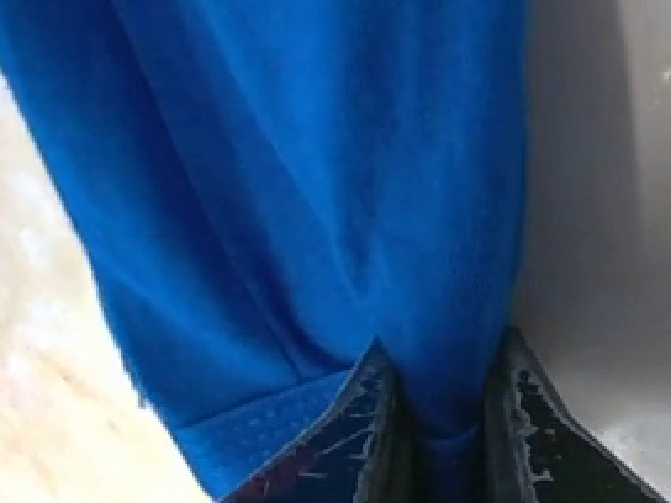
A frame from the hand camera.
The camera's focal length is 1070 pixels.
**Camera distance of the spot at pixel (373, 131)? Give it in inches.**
5.3 in

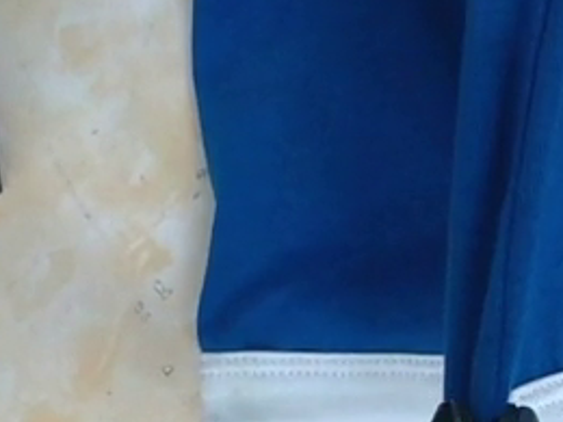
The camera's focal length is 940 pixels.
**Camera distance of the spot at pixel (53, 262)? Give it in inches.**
9.1 in

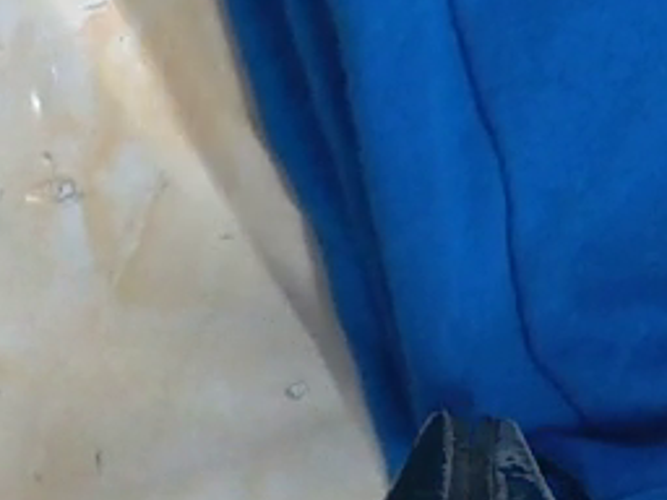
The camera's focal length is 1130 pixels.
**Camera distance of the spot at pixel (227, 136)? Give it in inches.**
5.6 in

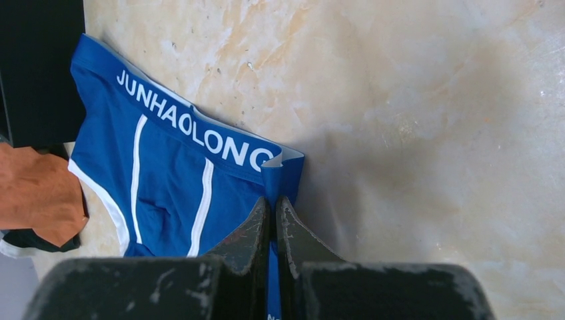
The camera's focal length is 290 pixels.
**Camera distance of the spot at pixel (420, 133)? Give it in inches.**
5.5 in

